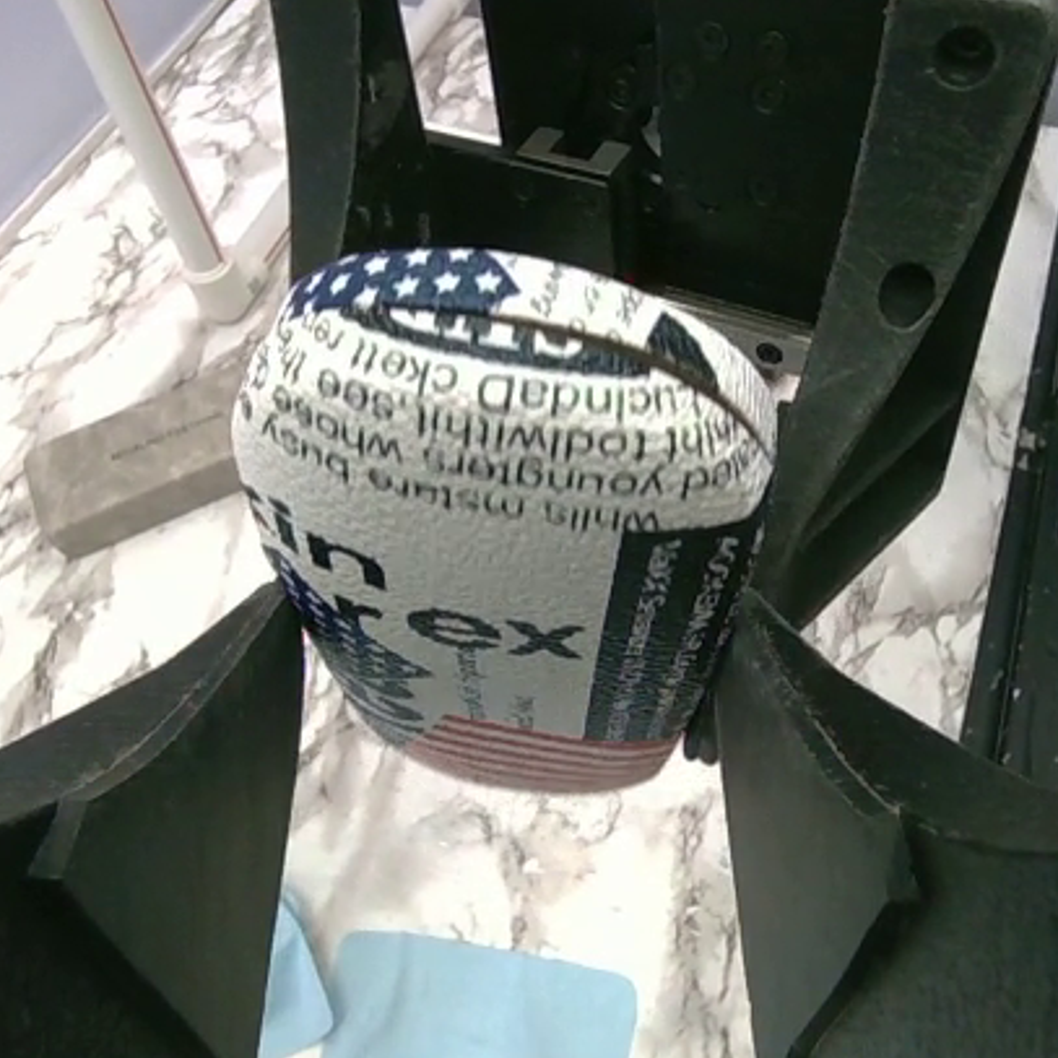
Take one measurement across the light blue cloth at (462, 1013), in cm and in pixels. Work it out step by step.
True size ≈ 13.2 cm
Edge pixels: (339, 1013), (635, 1013)
Size in pixels = 635 − 339 = 296 px
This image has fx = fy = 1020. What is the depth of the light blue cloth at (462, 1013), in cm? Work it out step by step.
Distance = focal length × true size ÷ size in pixels = 1020 × 13.2 ÷ 296 = 45.5 cm
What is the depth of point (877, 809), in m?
0.071
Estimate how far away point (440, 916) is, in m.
0.472
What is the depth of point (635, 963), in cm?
45.7
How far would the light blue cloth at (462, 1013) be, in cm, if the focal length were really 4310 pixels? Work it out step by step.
Distance = focal length × true size ÷ size in pixels = 4310 × 13.2 ÷ 296 = 192.2 cm
